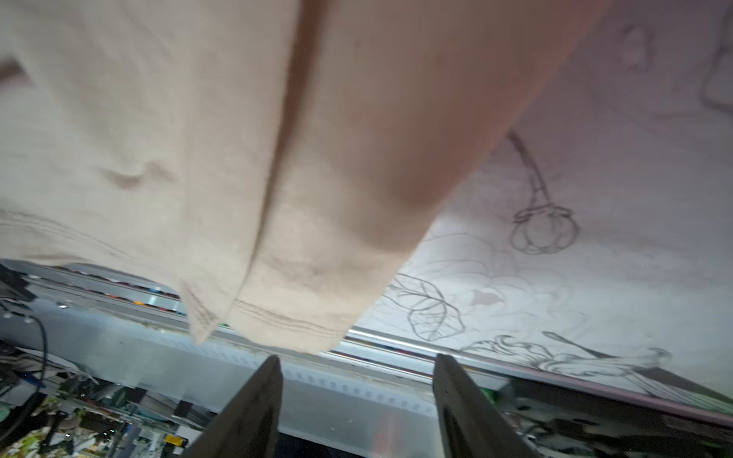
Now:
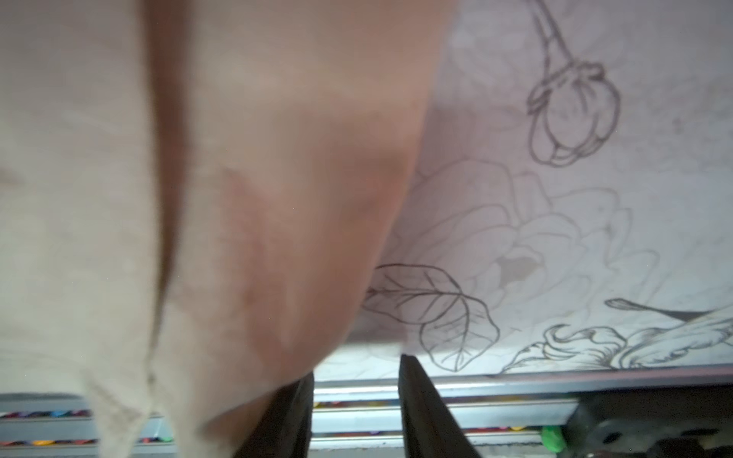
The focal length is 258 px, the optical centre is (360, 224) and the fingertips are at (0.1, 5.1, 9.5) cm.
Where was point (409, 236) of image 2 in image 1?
[417, 262]
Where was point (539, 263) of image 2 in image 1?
[501, 299]
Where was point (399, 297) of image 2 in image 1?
[401, 291]
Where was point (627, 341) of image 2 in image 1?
[554, 357]
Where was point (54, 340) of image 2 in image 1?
[172, 263]
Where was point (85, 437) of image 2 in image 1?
[167, 307]
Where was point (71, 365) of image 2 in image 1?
[177, 278]
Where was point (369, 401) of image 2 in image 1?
[364, 341]
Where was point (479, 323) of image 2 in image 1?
[451, 319]
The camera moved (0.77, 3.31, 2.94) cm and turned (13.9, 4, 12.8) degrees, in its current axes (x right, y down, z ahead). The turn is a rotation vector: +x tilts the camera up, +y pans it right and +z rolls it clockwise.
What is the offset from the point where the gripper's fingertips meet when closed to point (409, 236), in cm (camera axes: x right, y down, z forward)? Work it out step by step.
Same point in image 1: (417, 262)
Lens distortion: small
Corrected for the turn = (417, 262) rotated by (-13.9, -4, -12.8) degrees = (416, 315)
Shift in y = 315 - 236 = 79 px
Pixels from centre = 315 - 224 = 91 px
Depth = (focal length * move down - pixels from centre * move ahead) / shift = (258 * 3.31 - 91 * 2.94) / 79 = (853.98 - 267.54) / 79 = 586.44 / 79 = 7.4 cm
Right of the camera = (x - centre x) * depth / focal length = (409 - 360) * 7.4 / 258 = 1.4 cm
Down from the camera = (y - centre y) * depth / focal length = (236 - 224) * 7.4 / 258 = 0.3 cm
From the fingertips = (right, down, depth) - fingertips = (1.4, 0.3, 7.4) - (0.1, 5.1, 9.5) = (1.3, -4.8, -2.1) cm
Would closing now pinch that exact spot? no
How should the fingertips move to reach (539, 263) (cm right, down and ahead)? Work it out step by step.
Same point in image 1: (501, 299)
Lens distortion: small
Corrected for the turn = (501, 299) rotated by (-13.9, -4, -12.8) degrees = (510, 334)
Shift in y = 334 - 263 = 71 px
Pixels from centre = 334 - 224 = 110 px
Depth = (focal length * move down - pixels from centre * move ahead) / shift = (258 * 3.31 - 110 * 2.94) / 71 = (853.98 - 323.4) / 71 = 530.58 / 71 = 7.5 cm
Right of the camera = (x - centre x) * depth / focal length = (539 - 360) * 7.5 / 258 = 5.2 cm
Down from the camera = (y - centre y) * depth / focal length = (263 - 224) * 7.5 / 258 = 1.1 cm
From the fingertips = (right, down, depth) - fingertips = (5.2, 1.1, 7.5) - (0.1, 5.1, 9.5) = (5.1, -4.0, -2.0) cm
Would closing now pinch that exact spot? no
